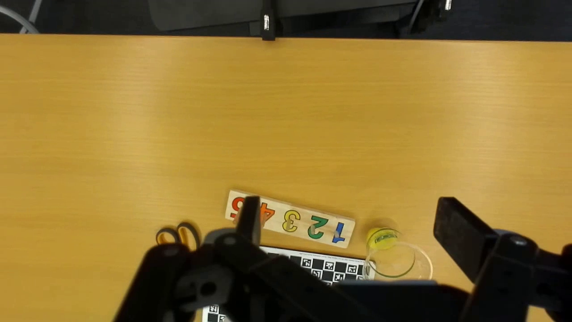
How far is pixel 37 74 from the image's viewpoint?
20.53 inches

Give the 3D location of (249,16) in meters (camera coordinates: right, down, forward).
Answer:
(-0.055, -0.210, 0.471)

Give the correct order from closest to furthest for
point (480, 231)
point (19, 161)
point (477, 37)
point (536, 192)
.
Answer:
point (480, 231)
point (536, 192)
point (19, 161)
point (477, 37)

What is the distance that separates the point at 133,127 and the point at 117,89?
0.06 meters

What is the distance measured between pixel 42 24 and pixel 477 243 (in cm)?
163.6

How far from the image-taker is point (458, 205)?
0.471 ft

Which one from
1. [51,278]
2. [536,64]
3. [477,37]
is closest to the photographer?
[536,64]

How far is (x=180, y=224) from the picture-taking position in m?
0.57

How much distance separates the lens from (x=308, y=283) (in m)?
0.09

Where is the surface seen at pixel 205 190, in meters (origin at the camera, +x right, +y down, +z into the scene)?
(-0.139, 0.047, 0.559)

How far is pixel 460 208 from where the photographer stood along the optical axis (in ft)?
0.47

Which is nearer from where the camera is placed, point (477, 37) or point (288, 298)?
point (288, 298)

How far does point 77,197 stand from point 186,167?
0.21 m

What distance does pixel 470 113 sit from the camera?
48.9 cm

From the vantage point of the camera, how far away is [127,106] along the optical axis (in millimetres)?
526

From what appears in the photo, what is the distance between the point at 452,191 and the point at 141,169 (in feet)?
1.69

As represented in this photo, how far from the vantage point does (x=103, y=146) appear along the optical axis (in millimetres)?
550

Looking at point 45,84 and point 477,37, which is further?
point 477,37

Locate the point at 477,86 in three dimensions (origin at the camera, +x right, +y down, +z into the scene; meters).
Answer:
(0.275, -0.111, 0.476)

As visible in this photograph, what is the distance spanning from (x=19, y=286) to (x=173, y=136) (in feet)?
1.54

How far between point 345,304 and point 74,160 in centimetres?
61.6

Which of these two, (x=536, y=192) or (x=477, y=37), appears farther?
(x=477, y=37)

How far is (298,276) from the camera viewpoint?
0.294ft
